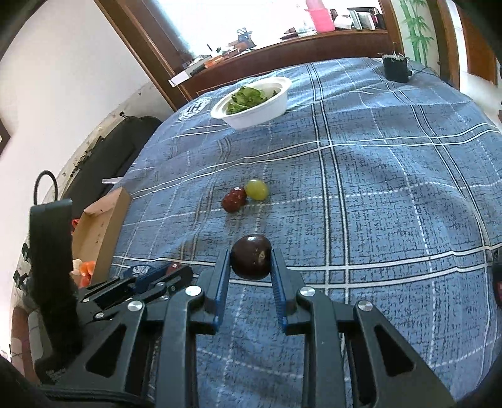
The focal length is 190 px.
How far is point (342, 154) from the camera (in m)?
0.188
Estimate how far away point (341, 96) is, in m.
0.256
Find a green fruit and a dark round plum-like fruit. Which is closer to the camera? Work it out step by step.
Green fruit: at (257, 189), depth ≈ 19.9 cm
Dark round plum-like fruit: at (250, 254), depth ≈ 11.1 cm
Compare the depths: 11.1 < 19.9
Closer to the camera: dark round plum-like fruit
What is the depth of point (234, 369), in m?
0.110
